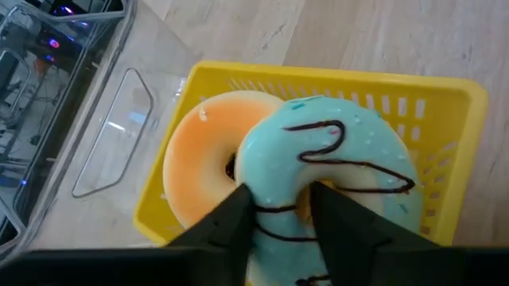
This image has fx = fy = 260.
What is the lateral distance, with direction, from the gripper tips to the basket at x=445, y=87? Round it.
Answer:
right by 2 inches
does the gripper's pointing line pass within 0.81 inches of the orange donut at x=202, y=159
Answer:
no
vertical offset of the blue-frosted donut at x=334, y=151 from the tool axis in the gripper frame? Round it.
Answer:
up by 1 inch
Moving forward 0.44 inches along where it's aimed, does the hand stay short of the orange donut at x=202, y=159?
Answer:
yes
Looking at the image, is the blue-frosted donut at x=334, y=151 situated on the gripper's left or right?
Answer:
right
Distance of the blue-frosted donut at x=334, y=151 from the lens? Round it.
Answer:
4 inches
